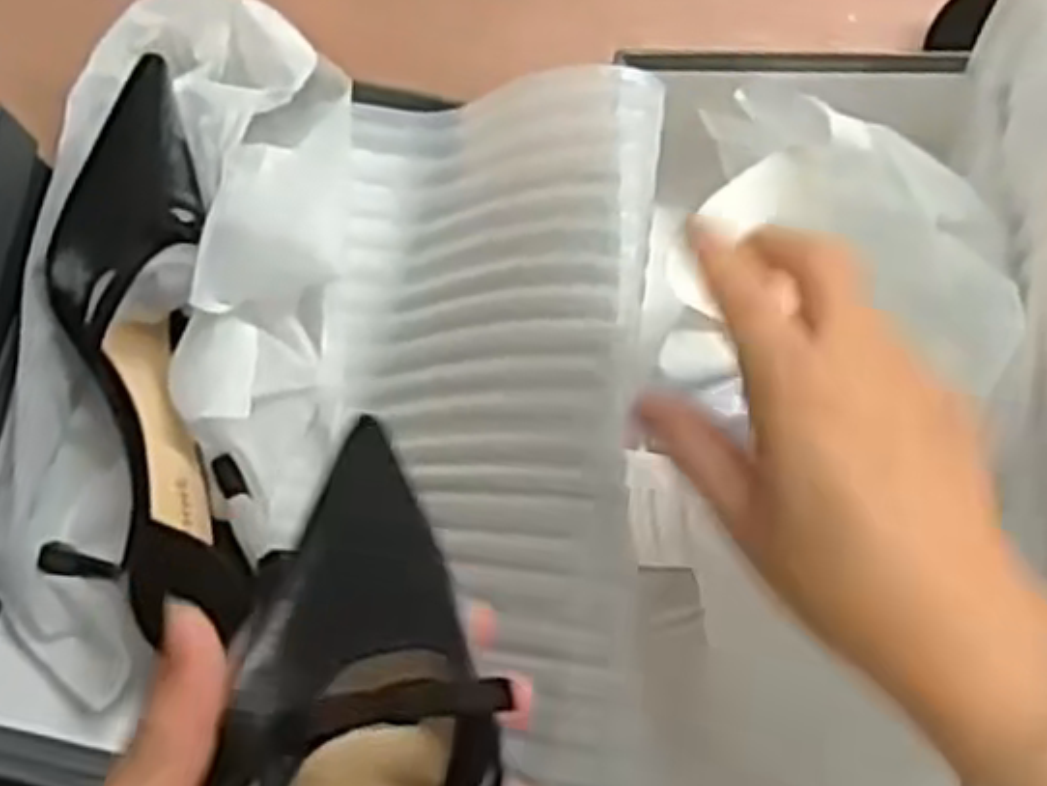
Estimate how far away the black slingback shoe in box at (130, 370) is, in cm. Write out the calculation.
Edge pixels: (145, 55), (223, 642)
True size ≈ 24.1 cm
Size in pixels = √((223 - 145)² + (642 - 55)²) = 592 px
Focal length ≈ 1330 px
Depth = focal length · true size / size in pixels = 1330 · 24.1 / 592 = 54.1 cm
